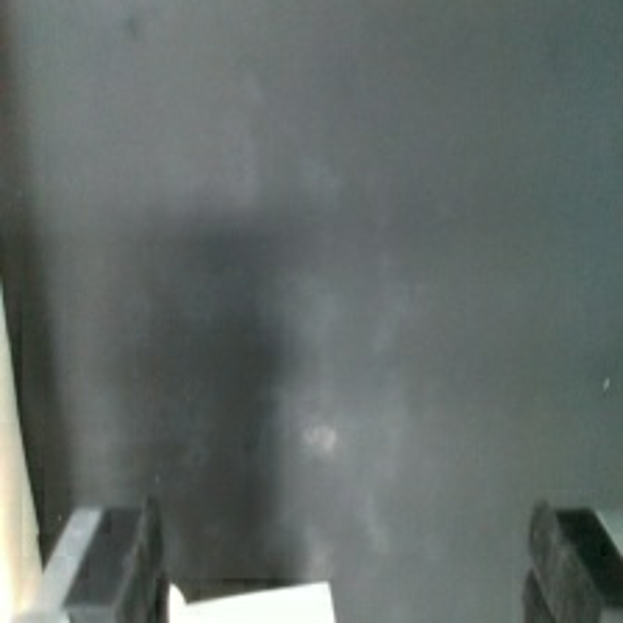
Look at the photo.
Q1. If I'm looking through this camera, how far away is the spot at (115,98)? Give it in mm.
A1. It's 156 mm away.

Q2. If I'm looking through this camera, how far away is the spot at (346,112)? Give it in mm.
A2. It's 171 mm away.

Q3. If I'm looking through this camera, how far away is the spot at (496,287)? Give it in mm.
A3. It's 199 mm away.

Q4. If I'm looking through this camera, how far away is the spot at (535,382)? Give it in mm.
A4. It's 214 mm away.

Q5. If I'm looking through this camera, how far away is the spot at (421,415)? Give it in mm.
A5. It's 206 mm away.

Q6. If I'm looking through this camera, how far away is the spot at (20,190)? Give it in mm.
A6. It's 157 mm away.

